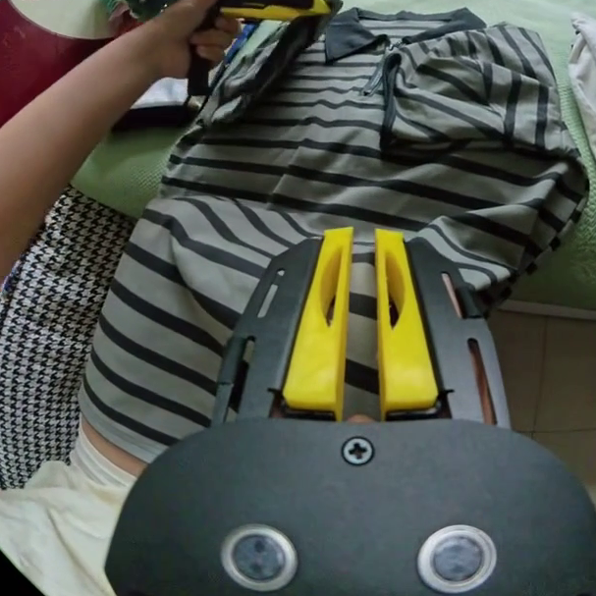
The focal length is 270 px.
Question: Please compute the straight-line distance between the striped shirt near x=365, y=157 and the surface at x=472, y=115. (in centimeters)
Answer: Best guess: 11.9 cm.

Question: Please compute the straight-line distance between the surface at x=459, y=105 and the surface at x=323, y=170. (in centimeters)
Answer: Best guess: 16.0 cm.

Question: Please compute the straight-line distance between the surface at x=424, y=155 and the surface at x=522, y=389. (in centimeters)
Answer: Best guess: 63.3 cm.

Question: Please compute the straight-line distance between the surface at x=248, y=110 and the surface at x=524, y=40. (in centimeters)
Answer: Best guess: 41.7 cm.

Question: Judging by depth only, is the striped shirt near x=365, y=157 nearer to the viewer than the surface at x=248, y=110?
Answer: Yep.

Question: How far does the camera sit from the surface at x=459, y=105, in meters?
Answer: Depth: 0.194 m.

